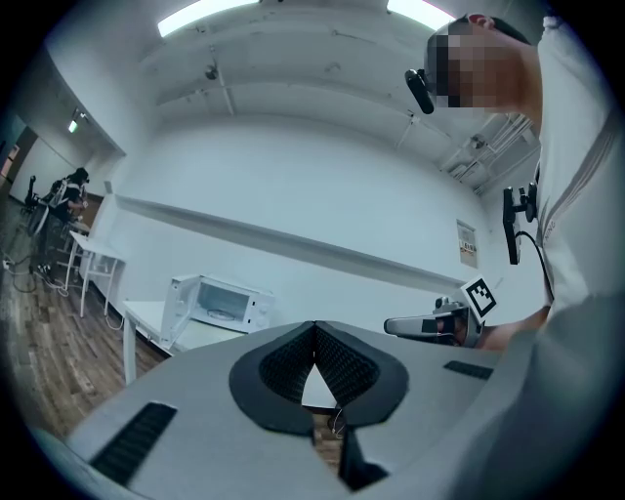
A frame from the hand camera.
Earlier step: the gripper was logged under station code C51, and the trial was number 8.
(1) Is the spot at pixel (x=356, y=182) or is the microwave @ (x=221, y=303) the farther one from the camera?
Solution: the spot at pixel (x=356, y=182)
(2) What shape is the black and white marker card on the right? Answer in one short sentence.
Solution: The marker card is square.
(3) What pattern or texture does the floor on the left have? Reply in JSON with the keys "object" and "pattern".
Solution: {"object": "floor", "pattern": "wood grain planks"}
(4) depth of the spot at pixel (x=395, y=309)
Solution: 1.18 m
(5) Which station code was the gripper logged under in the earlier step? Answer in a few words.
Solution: Station code C51
(6) Where along the depth axis is the spot at pixel (x=227, y=250), counting from the camera?
Solution: 1.23 m
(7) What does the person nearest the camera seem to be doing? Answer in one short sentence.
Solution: They seem to be using hand-held grippers, perhaps to record a task near the white table.
